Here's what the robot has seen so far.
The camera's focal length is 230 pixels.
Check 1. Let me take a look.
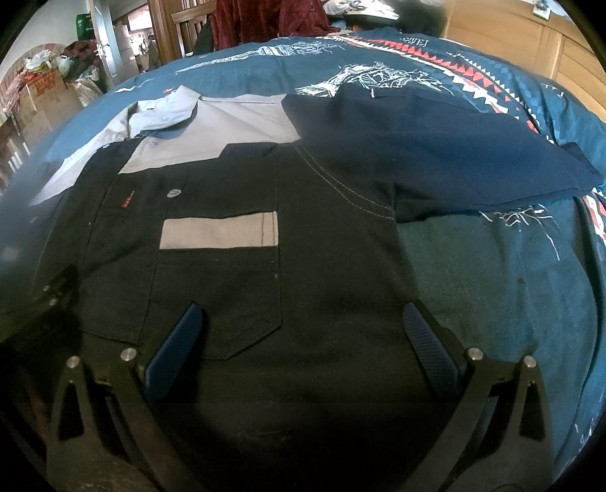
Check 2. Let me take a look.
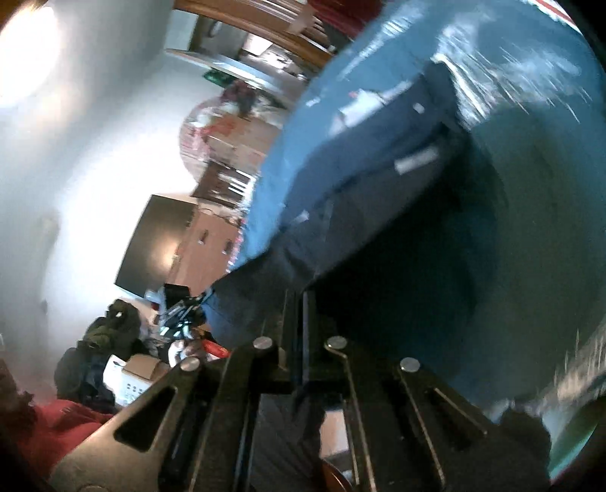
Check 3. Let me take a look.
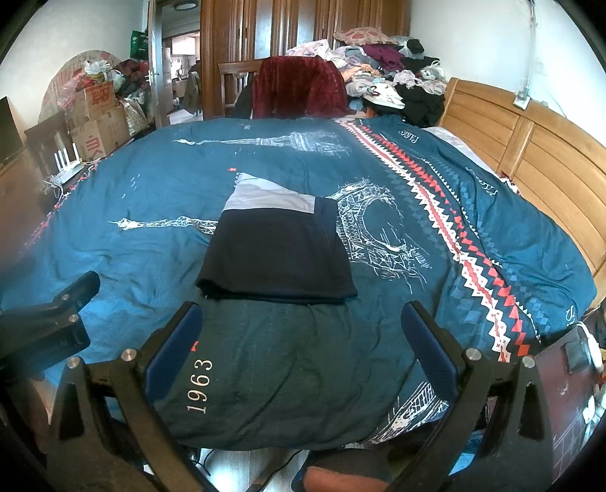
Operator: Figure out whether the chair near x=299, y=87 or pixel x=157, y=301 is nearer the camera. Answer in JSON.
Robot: {"result": "pixel x=157, y=301"}
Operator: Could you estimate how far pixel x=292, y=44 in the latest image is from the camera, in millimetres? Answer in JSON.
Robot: {"result_mm": 1553}
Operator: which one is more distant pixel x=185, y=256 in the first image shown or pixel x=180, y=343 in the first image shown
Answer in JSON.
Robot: {"result": "pixel x=185, y=256 in the first image shown"}
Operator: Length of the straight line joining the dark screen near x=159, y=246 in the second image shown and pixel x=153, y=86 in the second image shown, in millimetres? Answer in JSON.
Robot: {"result_mm": 2247}
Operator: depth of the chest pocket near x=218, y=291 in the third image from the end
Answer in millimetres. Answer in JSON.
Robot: {"result_mm": 112}
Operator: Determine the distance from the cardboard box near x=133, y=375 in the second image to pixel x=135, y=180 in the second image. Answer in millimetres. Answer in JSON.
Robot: {"result_mm": 1752}
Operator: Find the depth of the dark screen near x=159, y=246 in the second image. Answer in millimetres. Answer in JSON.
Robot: {"result_mm": 1659}
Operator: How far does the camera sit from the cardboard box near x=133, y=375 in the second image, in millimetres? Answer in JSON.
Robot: {"result_mm": 918}
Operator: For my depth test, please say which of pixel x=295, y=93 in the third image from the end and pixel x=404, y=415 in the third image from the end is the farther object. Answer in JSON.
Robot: {"result": "pixel x=295, y=93 in the third image from the end"}
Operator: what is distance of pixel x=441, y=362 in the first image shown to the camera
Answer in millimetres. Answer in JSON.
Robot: {"result_mm": 65}
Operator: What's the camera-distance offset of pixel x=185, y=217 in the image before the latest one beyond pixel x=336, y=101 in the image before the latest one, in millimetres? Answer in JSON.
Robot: {"result_mm": 1156}
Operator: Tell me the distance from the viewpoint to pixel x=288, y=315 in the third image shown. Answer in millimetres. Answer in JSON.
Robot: {"result_mm": 352}
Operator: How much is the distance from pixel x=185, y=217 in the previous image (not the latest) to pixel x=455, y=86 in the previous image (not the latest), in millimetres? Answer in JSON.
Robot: {"result_mm": 1968}
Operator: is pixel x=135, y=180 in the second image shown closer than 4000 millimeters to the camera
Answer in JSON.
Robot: {"result": true}
